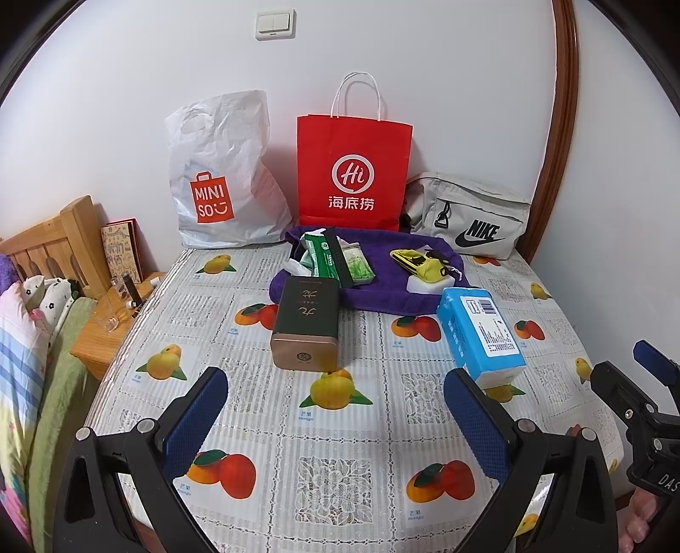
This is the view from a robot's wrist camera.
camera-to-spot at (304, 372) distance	32.9 centimetres
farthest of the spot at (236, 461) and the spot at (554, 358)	the spot at (554, 358)
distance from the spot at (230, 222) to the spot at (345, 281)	25.4 centimetres
